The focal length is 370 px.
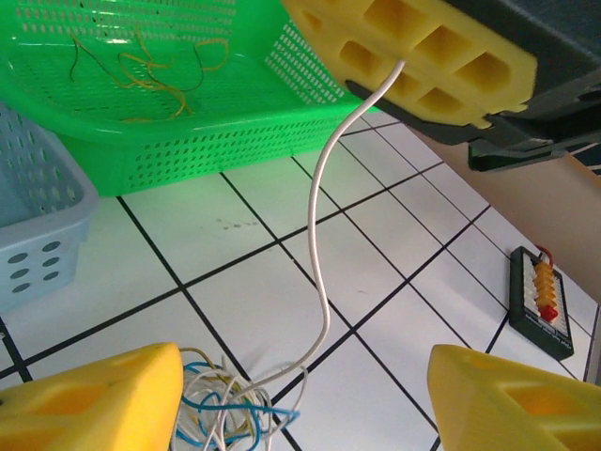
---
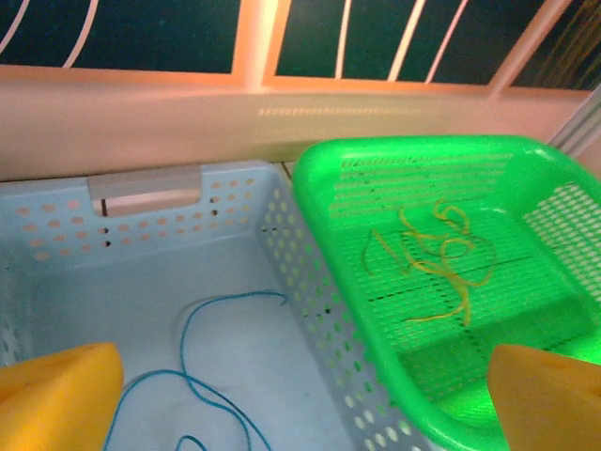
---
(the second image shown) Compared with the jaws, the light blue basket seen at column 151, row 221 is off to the left.
